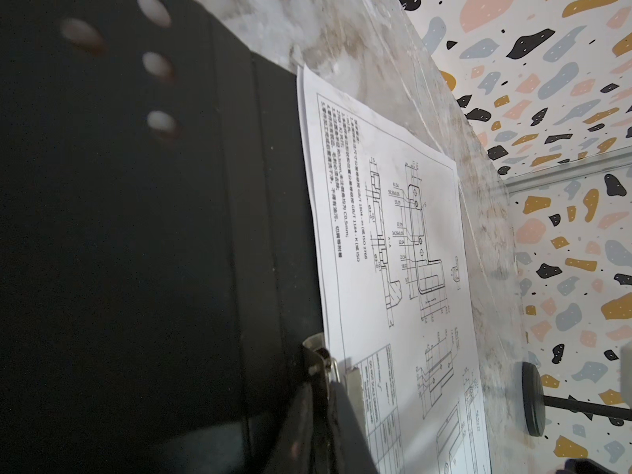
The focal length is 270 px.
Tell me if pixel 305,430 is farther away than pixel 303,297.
no
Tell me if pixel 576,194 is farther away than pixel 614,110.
yes
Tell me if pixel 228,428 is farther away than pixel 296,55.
no
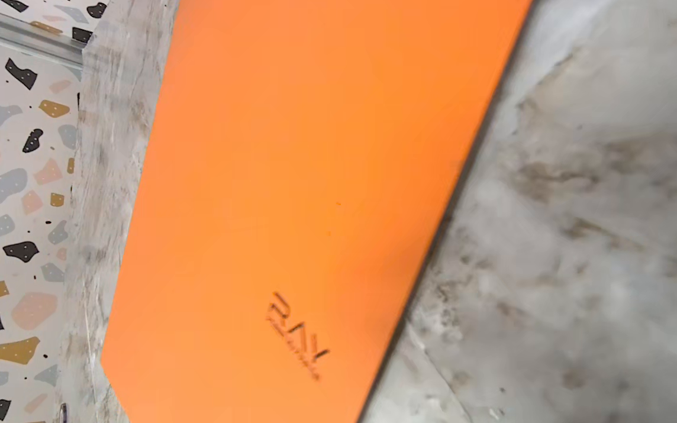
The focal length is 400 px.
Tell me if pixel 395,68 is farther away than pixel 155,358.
no
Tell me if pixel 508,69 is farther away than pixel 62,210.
no
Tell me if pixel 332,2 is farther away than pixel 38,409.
no
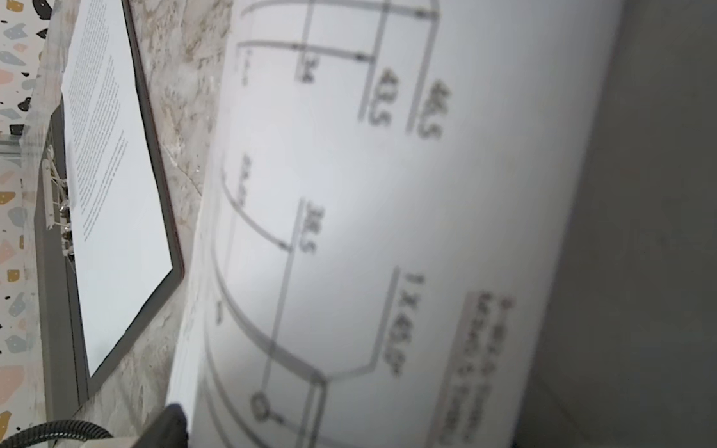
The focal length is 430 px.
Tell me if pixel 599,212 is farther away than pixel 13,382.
no
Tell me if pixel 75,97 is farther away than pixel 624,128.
yes
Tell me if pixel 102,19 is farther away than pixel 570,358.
yes
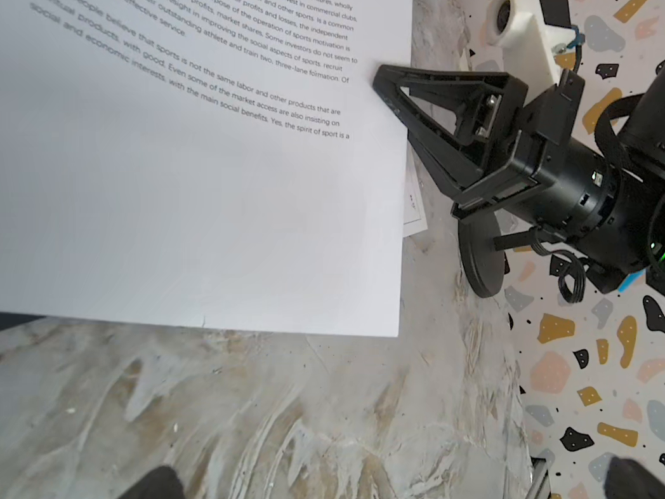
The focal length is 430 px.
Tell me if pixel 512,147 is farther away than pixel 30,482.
yes
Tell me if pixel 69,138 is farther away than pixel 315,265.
no
